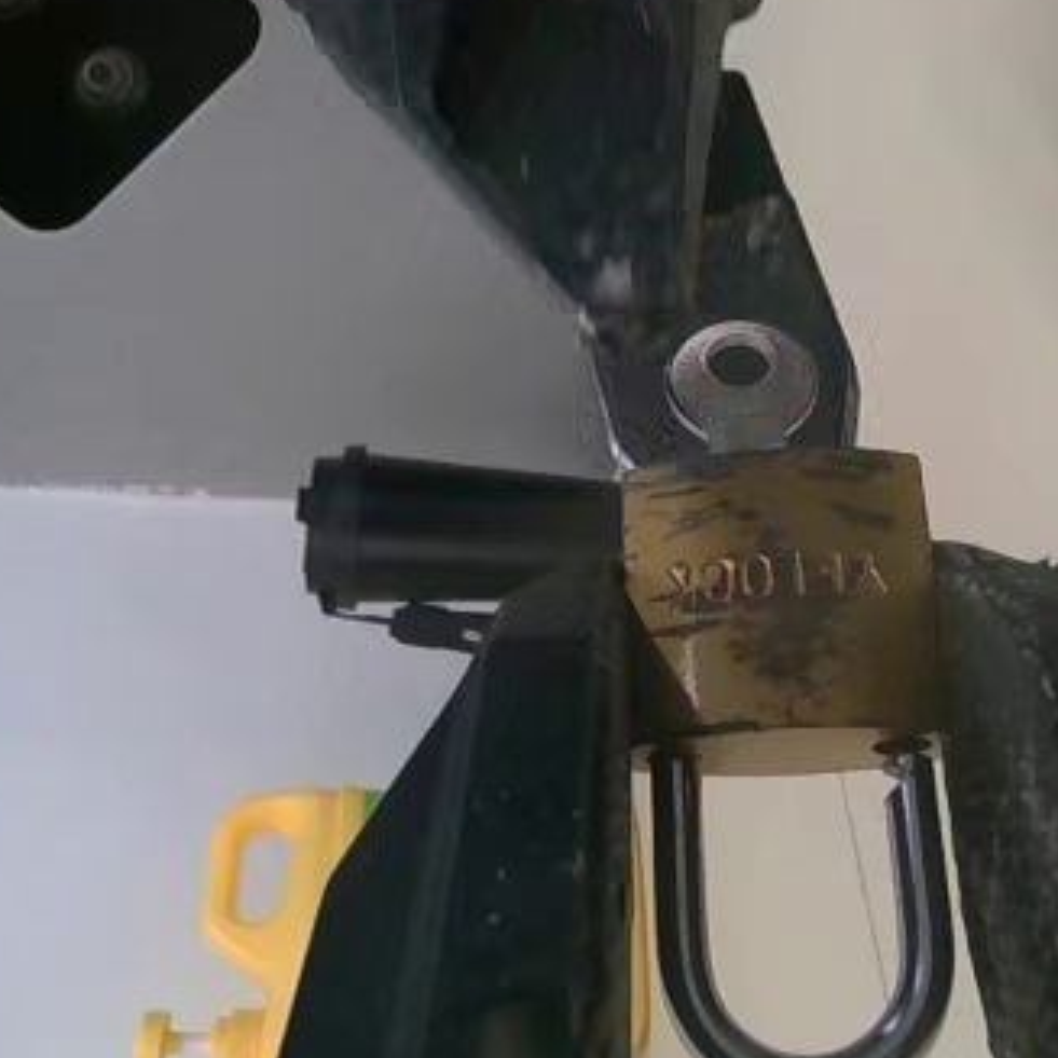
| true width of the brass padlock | 0.9 inches |
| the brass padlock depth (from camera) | 3.6 inches |
